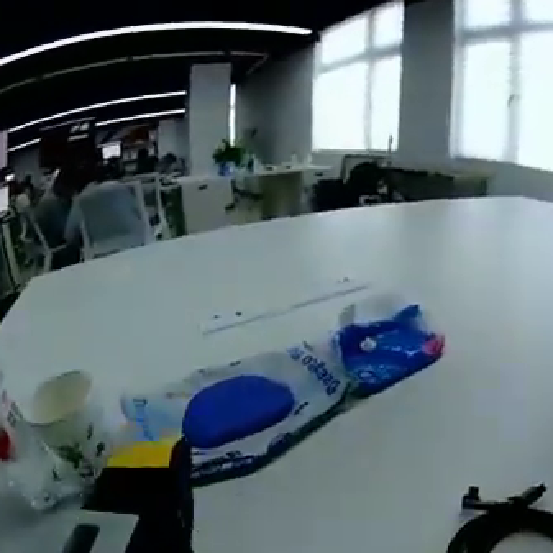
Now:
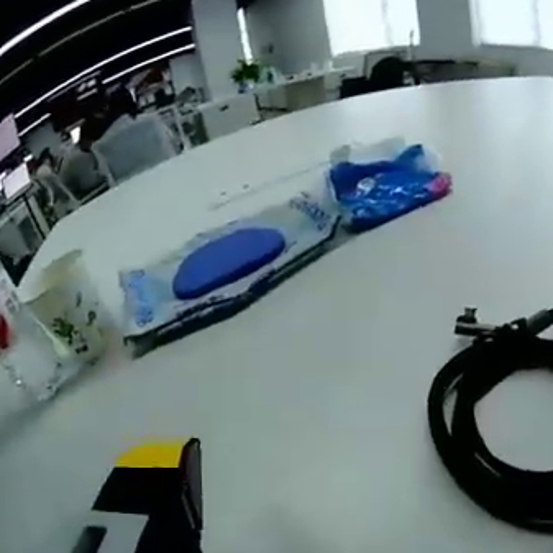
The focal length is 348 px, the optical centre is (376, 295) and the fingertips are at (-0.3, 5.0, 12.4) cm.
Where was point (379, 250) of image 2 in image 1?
[383, 417]
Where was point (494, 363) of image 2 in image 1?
[495, 528]
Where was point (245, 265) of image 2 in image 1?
[257, 420]
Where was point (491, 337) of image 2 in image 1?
[492, 510]
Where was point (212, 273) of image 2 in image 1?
[223, 423]
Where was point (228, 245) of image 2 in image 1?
[237, 393]
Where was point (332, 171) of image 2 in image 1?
[339, 333]
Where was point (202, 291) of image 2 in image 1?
[215, 442]
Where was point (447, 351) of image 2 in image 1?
[454, 520]
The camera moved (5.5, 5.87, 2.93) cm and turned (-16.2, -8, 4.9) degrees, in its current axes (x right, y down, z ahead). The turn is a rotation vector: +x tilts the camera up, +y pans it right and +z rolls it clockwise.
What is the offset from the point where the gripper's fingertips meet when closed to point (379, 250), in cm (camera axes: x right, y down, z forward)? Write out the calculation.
Same point in image 1: (383, 417)
Lens distortion: too large to triangulate
Depth ≈ 29.0 cm
Right of the camera = (x - centre x) × depth / focal length = (379 - 376) × 29.0 / 348 = 0.2 cm
Down from the camera = (y - centre y) × depth / focal length = (250 - 295) × 29.0 / 348 = -3.8 cm
From the fingertips = (right, down, depth) - fingertips = (0.2, -3.8, 29.0) - (-0.3, 5.0, 12.4) = (0.5, -8.8, 16.6) cm
Between the fingers? no
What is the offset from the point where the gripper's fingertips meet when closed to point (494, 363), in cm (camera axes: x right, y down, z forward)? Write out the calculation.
Same point in image 1: (495, 528)
Lens distortion: too large to triangulate
Depth ≈ 17.9 cm
Right of the camera ≈ 6.4 cm
Down from the camera ≈ 3.7 cm
From the fingertips = (right, down, depth) - fingertips = (6.4, 3.7, 17.9) - (-0.3, 5.0, 12.4) = (6.7, -1.3, 5.5) cm
Between the fingers? no
